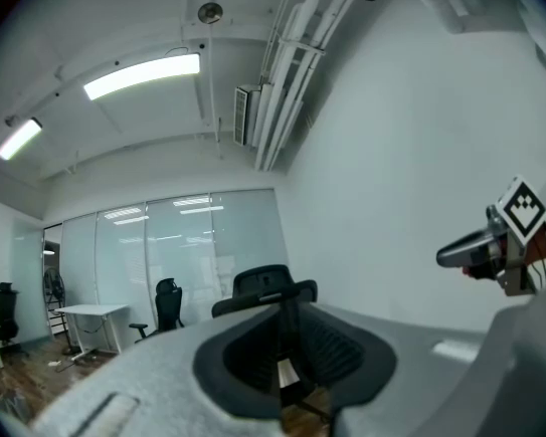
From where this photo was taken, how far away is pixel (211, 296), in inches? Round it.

77 inches

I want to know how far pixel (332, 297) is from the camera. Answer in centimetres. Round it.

167 centimetres

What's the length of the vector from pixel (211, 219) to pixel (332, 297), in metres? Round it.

2.06 metres

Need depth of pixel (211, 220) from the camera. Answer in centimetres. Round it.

228 centimetres

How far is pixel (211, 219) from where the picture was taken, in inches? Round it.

90 inches

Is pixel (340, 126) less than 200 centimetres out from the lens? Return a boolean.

True

